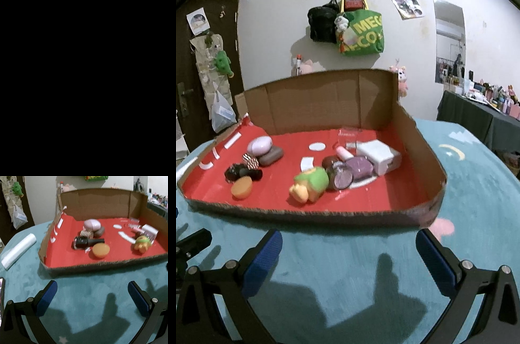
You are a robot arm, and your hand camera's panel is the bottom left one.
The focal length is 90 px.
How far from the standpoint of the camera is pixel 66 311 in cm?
12.0

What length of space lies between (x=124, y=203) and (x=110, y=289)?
33.7 centimetres

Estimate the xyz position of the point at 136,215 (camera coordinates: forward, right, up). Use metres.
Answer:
(0.303, 0.237, 0.206)

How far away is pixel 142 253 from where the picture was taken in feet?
0.587

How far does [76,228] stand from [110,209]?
0.162 metres

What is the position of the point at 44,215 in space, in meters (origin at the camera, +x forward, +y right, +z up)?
(1.219, -0.706, 0.748)

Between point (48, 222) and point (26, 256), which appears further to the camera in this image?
point (48, 222)

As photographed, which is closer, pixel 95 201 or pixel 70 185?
pixel 95 201

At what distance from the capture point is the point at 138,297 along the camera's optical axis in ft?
0.229

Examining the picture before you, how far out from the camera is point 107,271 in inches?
6.41

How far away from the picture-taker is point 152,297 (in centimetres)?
10.9

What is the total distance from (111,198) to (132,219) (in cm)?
13.7

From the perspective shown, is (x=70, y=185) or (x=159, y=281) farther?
(x=70, y=185)

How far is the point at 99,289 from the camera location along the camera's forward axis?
5.55 inches

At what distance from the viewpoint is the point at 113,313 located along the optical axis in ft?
0.359

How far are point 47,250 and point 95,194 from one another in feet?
0.889

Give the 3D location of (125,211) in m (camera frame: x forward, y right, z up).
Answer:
(0.296, 0.177, 0.210)

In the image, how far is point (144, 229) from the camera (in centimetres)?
22.0

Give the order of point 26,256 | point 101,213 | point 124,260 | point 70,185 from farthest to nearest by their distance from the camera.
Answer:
point 70,185
point 101,213
point 26,256
point 124,260

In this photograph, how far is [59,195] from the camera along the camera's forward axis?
23.8 cm

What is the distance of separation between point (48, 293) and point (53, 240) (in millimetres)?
143

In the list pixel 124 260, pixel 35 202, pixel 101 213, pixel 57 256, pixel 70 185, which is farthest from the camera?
pixel 35 202
